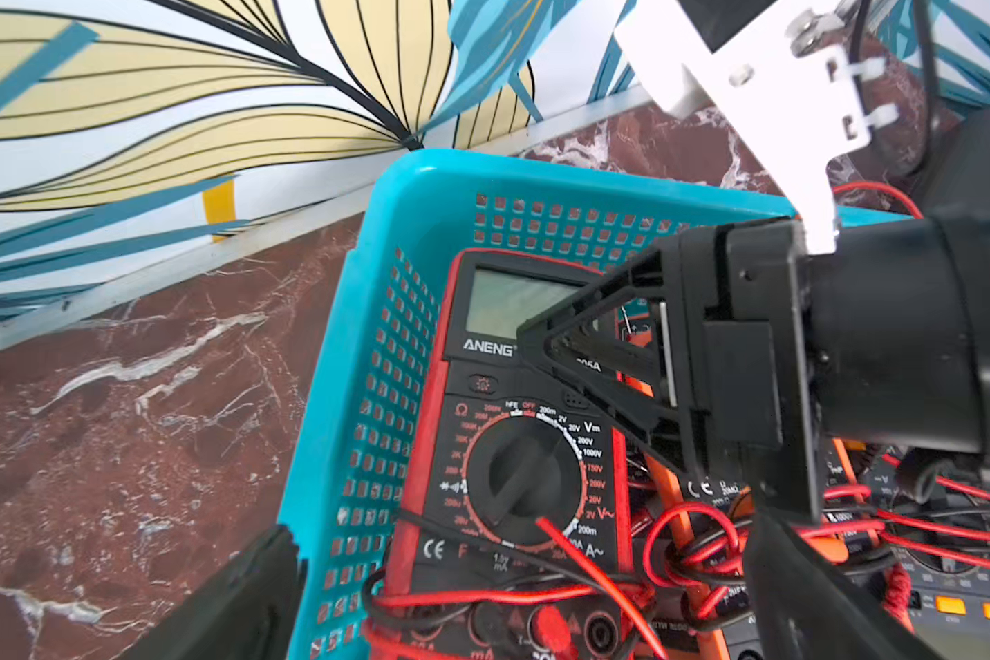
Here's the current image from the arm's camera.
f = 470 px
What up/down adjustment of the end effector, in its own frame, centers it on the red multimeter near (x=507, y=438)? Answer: 2 in down
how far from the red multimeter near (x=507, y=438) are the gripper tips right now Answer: 3 in
